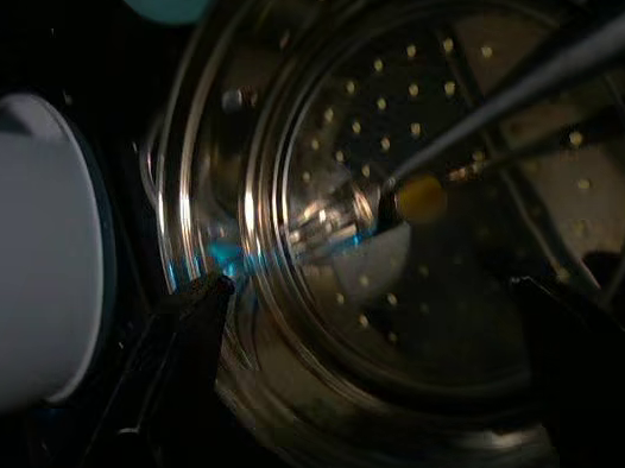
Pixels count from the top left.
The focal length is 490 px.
1. What depth does the camera see pixel column 245, row 26 at? Roughly is fine.
~219 millimeters
2. Give me the depth of pixel column 365, row 163. Roughly is fine.
~220 millimeters
3. For the log: distance between pixel column 245, row 26 and pixel column 69, row 152? Roughly is fine.
~189 millimeters
4. What's the length of the vector from pixel column 89, row 245 to pixel column 365, row 163? Roughly is fine.
~202 millimeters
5. which one is more distant pixel column 398, row 137 or pixel column 69, row 152
pixel column 69, row 152
6. What is the depth value of pixel column 339, row 387? Roughly is fine.
~212 millimeters
7. Which is closest to the camera between pixel column 89, row 245 and pixel column 308, row 147?
pixel column 308, row 147
